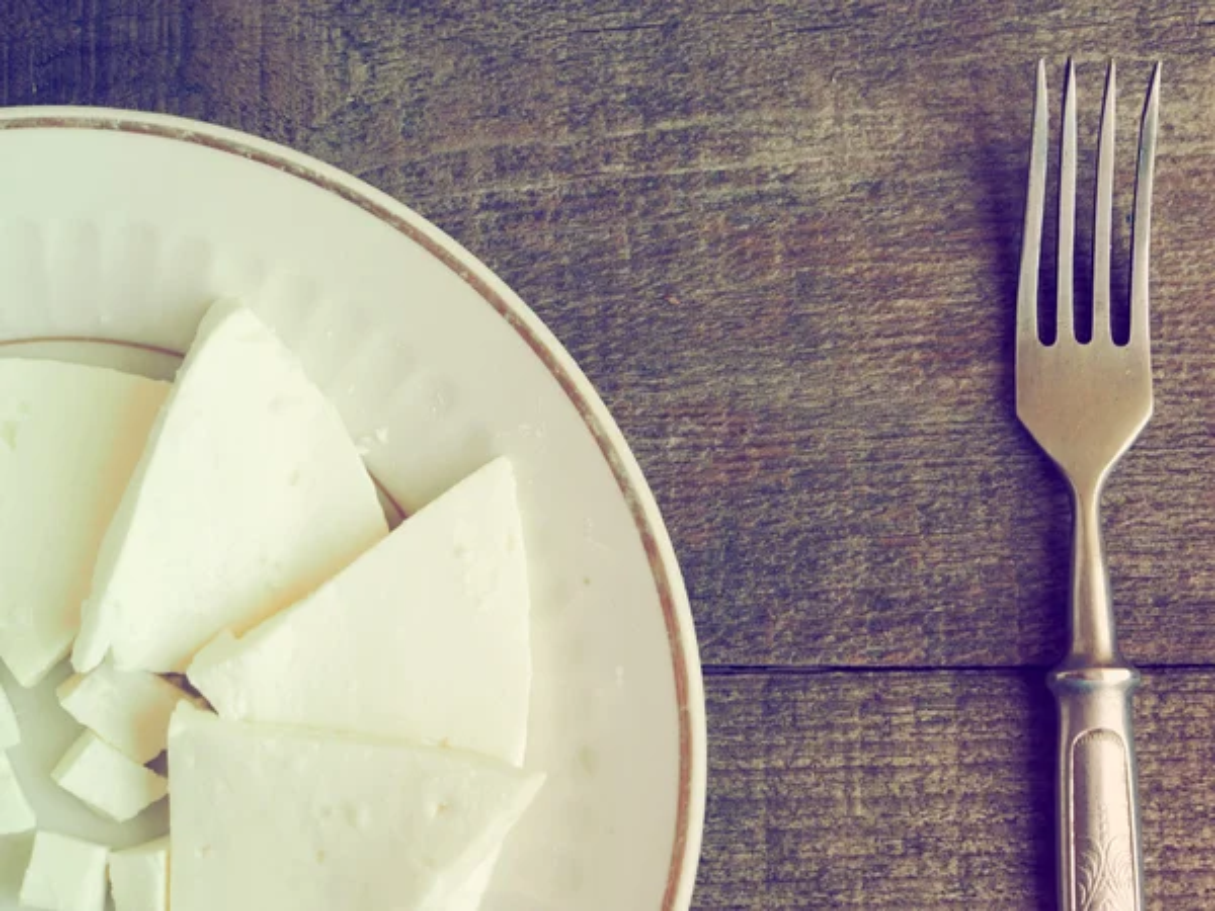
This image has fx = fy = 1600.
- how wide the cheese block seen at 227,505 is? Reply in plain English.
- The cheese block seen at 227,505: about 3.9 centimeters.
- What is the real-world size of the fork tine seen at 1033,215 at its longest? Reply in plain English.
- 5.1 centimeters, roughly.
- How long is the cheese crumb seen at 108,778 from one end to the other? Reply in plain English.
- I make the cheese crumb seen at 108,778 about 1.8 centimeters.
